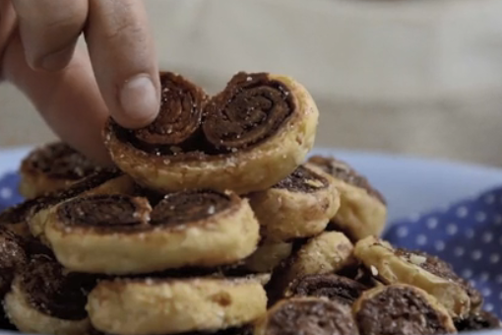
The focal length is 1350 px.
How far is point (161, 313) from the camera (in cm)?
41.1
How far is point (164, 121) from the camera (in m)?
0.478
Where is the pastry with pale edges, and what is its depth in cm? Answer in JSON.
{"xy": [150, 232], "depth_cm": 41.9}
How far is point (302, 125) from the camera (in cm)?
46.1
